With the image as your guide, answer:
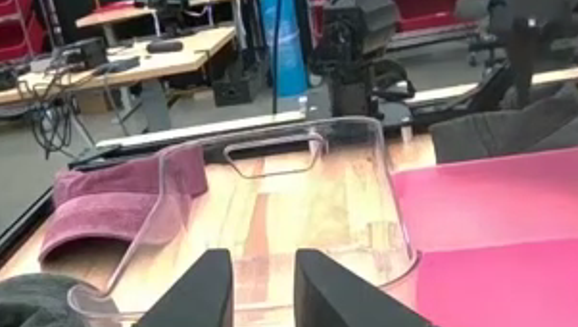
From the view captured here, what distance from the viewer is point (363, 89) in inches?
29.33

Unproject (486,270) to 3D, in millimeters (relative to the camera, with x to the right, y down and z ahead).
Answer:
(140, 77, 467)

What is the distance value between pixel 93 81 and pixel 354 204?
5.449 feet

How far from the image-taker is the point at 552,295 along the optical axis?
43.0cm

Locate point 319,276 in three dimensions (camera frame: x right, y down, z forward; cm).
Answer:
(0.4, 1.7, 9.4)

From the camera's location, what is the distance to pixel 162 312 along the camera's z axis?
7.7cm

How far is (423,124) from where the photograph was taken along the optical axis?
0.766m

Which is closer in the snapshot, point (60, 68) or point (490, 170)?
point (490, 170)

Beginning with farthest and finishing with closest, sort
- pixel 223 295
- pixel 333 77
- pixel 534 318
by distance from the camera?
pixel 333 77 → pixel 534 318 → pixel 223 295

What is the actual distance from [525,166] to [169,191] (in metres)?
0.336

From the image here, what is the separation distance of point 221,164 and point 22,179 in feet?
9.620

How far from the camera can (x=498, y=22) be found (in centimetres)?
60.4

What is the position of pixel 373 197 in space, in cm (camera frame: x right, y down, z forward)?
(7.7, 3.2, 59.9)

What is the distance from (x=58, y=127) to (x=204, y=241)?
7.222ft

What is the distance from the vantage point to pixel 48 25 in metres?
4.089

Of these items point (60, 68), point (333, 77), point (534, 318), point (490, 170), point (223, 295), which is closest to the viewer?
point (223, 295)

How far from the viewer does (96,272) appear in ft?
1.821

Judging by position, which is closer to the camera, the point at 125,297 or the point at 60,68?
the point at 125,297

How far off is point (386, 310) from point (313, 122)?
0.700 meters

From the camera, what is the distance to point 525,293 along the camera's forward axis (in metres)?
0.436

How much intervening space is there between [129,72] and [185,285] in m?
2.058

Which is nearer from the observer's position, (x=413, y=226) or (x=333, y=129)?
(x=413, y=226)

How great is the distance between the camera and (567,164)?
47.1 centimetres
